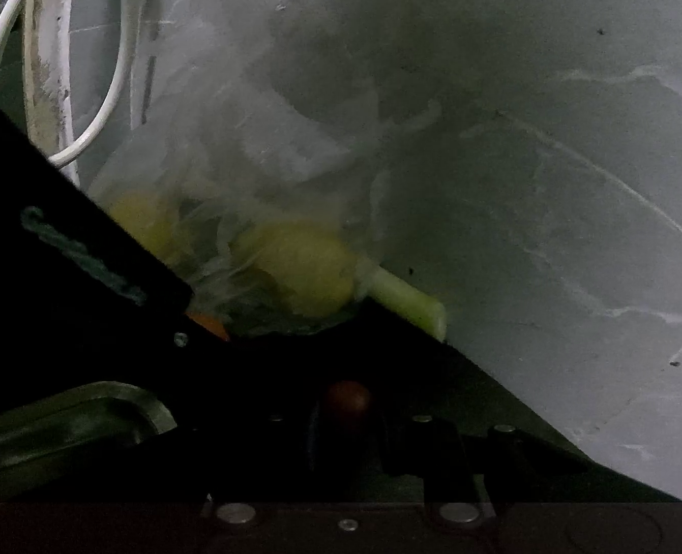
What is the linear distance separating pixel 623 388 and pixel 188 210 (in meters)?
0.241

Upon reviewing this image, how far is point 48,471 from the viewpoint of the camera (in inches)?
4.44

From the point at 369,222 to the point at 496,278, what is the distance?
0.254ft

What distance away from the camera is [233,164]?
0.160m

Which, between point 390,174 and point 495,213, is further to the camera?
point 390,174

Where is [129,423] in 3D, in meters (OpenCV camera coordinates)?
(-0.092, 0.061, 0.139)

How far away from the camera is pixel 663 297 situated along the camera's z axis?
0.134m

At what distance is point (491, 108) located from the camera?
0.165 meters

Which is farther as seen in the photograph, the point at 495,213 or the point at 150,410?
the point at 495,213

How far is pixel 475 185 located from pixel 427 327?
8.8 cm

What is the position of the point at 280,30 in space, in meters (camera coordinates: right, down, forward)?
(-0.040, -0.161, 0.209)

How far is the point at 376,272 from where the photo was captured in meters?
0.217

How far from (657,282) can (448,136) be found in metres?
0.128

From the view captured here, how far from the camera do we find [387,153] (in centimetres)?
21.2

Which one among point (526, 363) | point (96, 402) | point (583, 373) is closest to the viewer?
point (96, 402)

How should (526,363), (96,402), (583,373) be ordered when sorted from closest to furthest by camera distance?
(96,402), (583,373), (526,363)

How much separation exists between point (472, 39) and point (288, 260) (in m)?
0.145

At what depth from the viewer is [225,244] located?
172 millimetres

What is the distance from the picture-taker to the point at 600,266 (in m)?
0.154

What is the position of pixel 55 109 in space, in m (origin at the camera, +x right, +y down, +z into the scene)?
(-0.364, -0.225, 0.353)

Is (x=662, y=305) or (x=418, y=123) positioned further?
(x=418, y=123)

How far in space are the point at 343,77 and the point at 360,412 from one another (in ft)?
0.611

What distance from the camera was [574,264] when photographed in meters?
0.164
